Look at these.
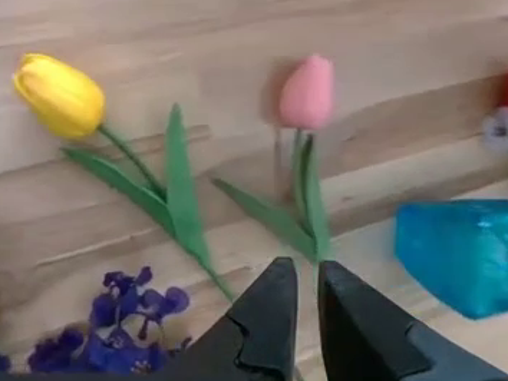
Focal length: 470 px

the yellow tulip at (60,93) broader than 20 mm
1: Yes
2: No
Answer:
1
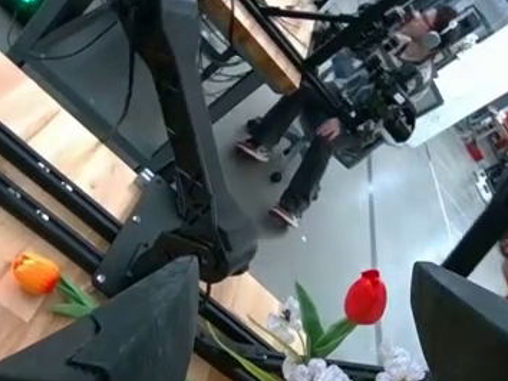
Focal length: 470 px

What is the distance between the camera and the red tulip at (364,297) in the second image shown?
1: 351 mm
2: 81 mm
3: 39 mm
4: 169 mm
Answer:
1
